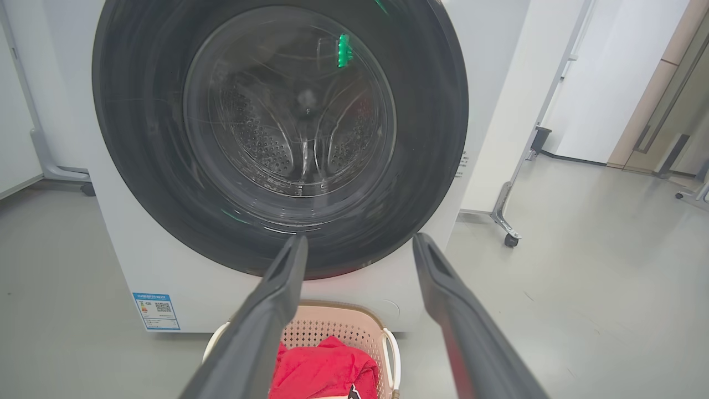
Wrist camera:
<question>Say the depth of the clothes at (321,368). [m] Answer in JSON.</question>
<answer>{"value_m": 0.451}</answer>
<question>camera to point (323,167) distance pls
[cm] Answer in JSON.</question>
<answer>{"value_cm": 47.8}</answer>
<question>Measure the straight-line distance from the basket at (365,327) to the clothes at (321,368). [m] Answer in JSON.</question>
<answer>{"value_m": 0.109}</answer>
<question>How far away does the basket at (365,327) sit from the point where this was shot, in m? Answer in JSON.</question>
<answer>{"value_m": 0.517}</answer>
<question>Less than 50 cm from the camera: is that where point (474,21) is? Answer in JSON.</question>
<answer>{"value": true}</answer>
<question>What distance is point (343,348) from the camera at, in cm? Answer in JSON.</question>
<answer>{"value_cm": 48.4}</answer>
